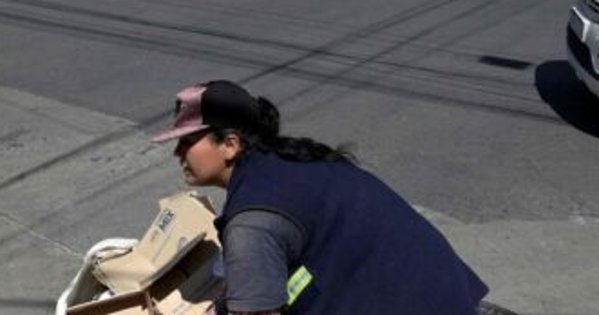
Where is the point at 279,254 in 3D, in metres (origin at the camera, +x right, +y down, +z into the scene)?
(-0.05, 0.24, 2.35)

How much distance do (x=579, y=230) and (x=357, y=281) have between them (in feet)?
11.1

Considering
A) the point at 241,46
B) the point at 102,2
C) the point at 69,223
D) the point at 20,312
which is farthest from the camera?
the point at 102,2

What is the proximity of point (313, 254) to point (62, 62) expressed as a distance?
265 inches

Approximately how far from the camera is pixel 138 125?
699 centimetres

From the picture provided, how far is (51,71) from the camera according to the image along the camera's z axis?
8362 mm

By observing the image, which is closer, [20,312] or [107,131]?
[20,312]

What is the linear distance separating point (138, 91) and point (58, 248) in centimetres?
294

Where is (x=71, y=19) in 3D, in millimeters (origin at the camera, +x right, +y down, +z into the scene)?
(-2553, -1548, 10327)

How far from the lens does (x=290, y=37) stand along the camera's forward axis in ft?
31.8

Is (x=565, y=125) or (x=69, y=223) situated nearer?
(x=69, y=223)

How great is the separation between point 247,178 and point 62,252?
2.91 meters

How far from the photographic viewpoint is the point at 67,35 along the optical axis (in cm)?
964

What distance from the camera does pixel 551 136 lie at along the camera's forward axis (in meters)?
7.05

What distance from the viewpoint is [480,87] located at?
26.8 feet

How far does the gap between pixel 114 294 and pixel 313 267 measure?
95cm

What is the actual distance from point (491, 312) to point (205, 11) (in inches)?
280

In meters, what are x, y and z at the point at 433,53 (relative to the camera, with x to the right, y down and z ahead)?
(1.30, -1.01, 9.20)

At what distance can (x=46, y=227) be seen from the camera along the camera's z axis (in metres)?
5.33

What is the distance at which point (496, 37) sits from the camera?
9947 millimetres

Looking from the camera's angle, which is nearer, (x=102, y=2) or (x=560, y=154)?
(x=560, y=154)

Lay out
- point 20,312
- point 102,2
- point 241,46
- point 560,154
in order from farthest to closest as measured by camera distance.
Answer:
point 102,2
point 241,46
point 560,154
point 20,312

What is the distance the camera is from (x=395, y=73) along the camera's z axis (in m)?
8.51
